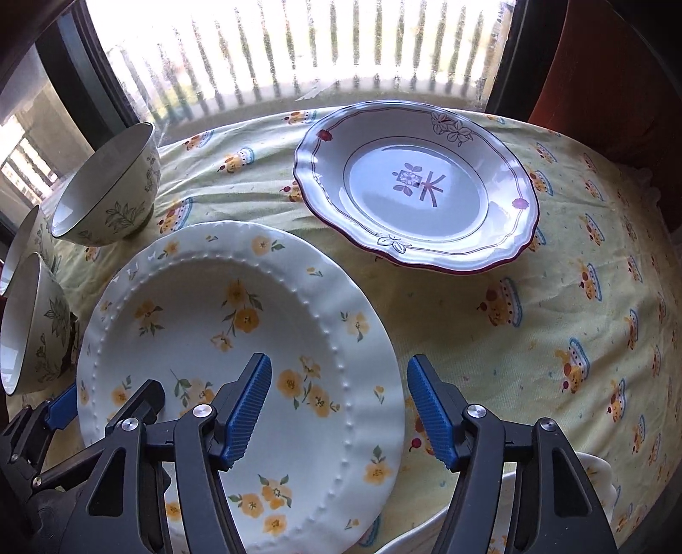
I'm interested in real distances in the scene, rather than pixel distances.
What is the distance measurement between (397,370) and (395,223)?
0.339ft

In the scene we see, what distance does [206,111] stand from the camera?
142.2cm

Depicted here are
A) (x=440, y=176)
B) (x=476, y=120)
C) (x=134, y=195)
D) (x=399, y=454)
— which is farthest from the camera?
(x=476, y=120)

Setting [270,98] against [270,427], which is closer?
[270,427]

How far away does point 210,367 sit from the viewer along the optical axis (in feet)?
0.44

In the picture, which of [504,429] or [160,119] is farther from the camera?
[160,119]

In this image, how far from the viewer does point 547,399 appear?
120 mm

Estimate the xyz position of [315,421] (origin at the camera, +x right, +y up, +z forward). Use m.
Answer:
(-0.011, -0.061, 0.114)

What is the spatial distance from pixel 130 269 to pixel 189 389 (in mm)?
85

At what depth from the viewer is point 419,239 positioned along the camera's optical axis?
0.16 meters

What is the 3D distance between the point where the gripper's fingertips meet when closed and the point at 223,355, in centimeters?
6.6

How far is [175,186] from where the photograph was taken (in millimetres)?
200

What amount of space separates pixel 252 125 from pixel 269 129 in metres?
0.03

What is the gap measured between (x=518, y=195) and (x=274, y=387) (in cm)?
20.2

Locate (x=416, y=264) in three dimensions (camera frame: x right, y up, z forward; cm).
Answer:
(3.7, 1.3, 12.3)

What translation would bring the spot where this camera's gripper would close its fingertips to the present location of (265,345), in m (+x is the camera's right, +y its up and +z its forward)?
(-0.040, 0.008, 0.005)

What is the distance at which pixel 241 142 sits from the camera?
0.22 m

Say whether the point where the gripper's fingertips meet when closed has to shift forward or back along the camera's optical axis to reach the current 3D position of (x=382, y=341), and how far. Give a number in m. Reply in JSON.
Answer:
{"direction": "back", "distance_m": 0.019}

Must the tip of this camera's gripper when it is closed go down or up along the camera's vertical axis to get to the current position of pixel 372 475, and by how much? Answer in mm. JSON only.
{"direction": "down", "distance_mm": 39}

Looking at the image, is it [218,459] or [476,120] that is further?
[476,120]

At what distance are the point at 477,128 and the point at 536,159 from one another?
0.359 feet

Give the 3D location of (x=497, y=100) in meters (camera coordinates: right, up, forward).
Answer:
(0.308, 0.373, 0.338)

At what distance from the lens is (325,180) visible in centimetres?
15.8

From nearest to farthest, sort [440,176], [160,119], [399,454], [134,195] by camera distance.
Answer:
[399,454] → [134,195] → [440,176] → [160,119]

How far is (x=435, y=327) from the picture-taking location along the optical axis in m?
0.14

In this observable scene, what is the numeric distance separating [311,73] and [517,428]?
1979 millimetres

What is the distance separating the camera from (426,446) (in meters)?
0.12
